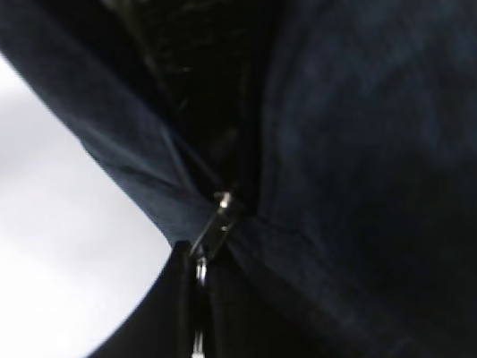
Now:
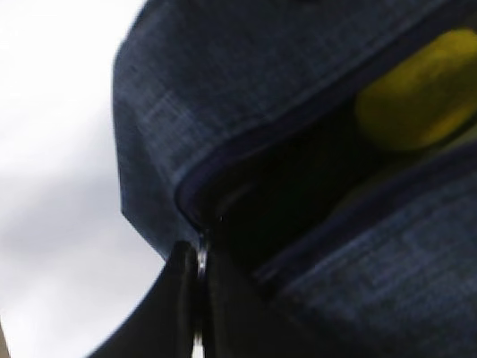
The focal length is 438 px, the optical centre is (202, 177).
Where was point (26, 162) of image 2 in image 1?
out of view
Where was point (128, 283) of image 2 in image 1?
[61, 238]
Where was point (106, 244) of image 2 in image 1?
[48, 184]
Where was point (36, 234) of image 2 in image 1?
out of view
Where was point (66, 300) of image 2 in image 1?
out of view
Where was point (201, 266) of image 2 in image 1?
on the gripper
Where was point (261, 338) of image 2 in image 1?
on the gripper
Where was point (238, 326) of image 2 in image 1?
on the gripper
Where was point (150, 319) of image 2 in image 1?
on the gripper
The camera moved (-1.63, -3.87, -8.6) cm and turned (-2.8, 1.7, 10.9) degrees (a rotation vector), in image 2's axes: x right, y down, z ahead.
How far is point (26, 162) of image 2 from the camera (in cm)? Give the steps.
Same point in image 1: out of view, so can't triangulate
Depth by eye ~ 36.0 cm
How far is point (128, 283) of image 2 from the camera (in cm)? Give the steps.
Same point in image 1: (61, 238)
Lens distortion: small
Corrected for the turn = (61, 238) rotated by (2.8, -1.7, -10.9) degrees = (60, 244)
Parallax in x = 60 - 128 = -68 px
Pixels from centre = 60 - 202 = -142 px
Depth = (focal length * move right - pixels from centre * move ahead) / parallax = (438 * (-1.63) - (-142) * (-8.6)) / (-68) = (-713.94 - 1221.2) / (-68) = -1935.14 / (-68) = 28.5 cm
